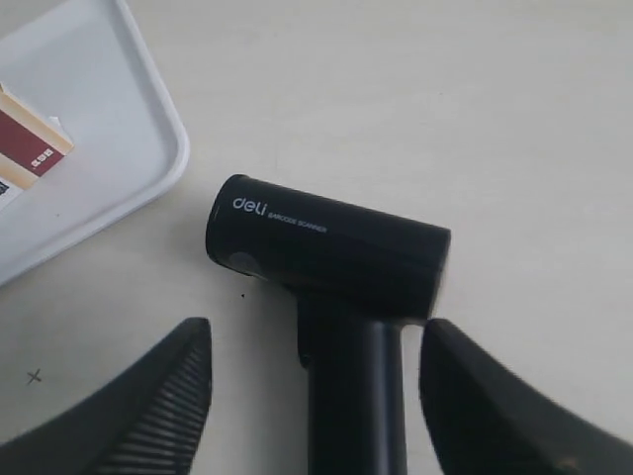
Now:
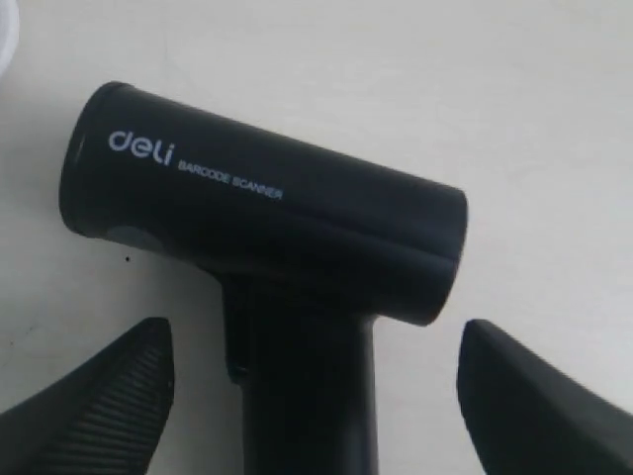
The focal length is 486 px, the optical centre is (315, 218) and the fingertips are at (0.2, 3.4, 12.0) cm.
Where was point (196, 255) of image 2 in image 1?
[278, 272]
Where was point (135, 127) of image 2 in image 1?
[247, 195]
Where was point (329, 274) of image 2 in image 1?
[355, 281]
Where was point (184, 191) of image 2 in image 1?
[270, 229]
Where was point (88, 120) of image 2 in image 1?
[223, 194]
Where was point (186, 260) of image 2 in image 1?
[272, 276]
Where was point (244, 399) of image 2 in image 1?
[309, 380]
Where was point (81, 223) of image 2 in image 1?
[216, 252]
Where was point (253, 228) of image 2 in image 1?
[309, 251]
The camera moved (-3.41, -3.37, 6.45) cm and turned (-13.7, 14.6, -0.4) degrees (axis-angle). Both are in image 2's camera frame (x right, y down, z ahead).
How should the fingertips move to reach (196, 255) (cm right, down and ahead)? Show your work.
Match in image 1: (278, 272)
Lens distortion: small
With the camera's turn undone = (278, 272) rotated by (13.7, -14.6, 0.4) degrees = (147, 154)
Disparity in y = 154 - 255 = -101 px
Pixels from centre = 154 - 218 = -64 px
Depth = (focal length * move down - pixels from centre * move ahead) / disparity = (486 * (-3.37) - (-64) * 6.45) / (-101) = (-1637.82 - (-412.8)) / (-101) = -1225.02 / (-101) = 12.1 cm
Right of the camera = (x - centre x) * depth / focal length = (196 - 315) * 12.1 / 486 = -3.0 cm
Down from the camera = (y - centre y) * depth / focal length = (255 - 218) * 12.1 / 486 = 0.9 cm
From the fingertips = (right, down, depth) - fingertips = (-3.0, 0.9, 12.1) - (0.2, 3.4, 12.0) = (-3.2, -2.5, 0.1) cm
If I closed now, would that point be between the fingertips? no
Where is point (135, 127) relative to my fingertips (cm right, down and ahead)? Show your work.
Match in image 1: (247, 195)
Lens distortion: small
With the camera's turn undone = (247, 195) rotated by (13.7, -14.6, 0.4) degrees = (107, 67)
Disparity in y = 67 - 127 = -60 px
Pixels from centre = 67 - 218 = -151 px
Depth = (focal length * move down - pixels from centre * move ahead) / disparity = (486 * (-3.37) - (-151) * 6.45) / (-60) = (-1637.82 - (-973.95)) / (-60) = -663.87 / (-60) = 11.1 cm
Right of the camera = (x - centre x) * depth / focal length = (135 - 315) * 11.1 / 486 = -4.1 cm
Down from the camera = (y - centre y) * depth / focal length = (127 - 218) * 11.1 / 486 = -2.1 cm
From the fingertips = (right, down, depth) - fingertips = (-4.1, -2.1, 11.1) - (0.2, 3.4, 12.0) = (-4.3, -5.5, -0.9) cm
If I closed now, would that point be between the fingertips? no
